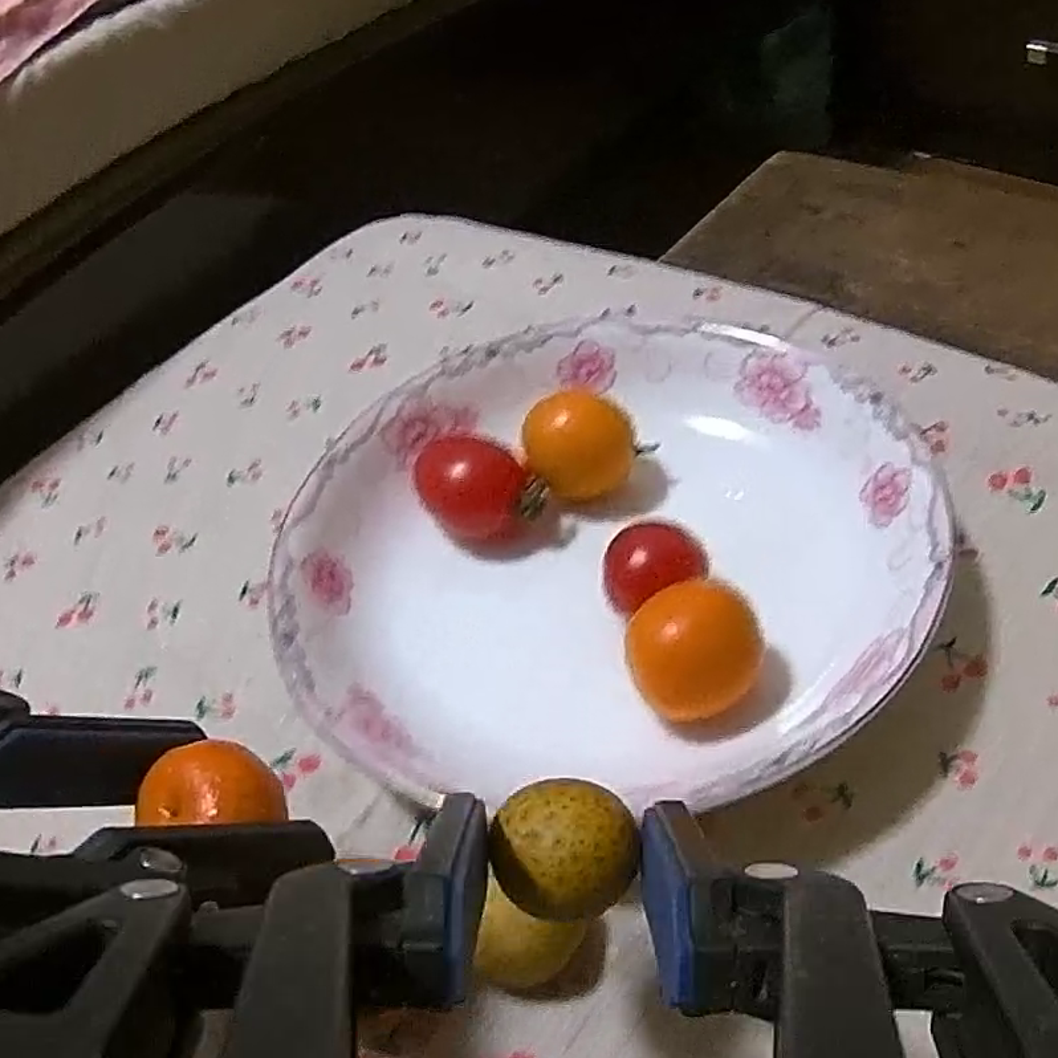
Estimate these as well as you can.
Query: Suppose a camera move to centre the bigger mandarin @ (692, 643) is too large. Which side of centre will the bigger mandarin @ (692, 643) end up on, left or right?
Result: left
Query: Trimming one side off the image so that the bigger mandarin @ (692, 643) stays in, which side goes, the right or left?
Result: left
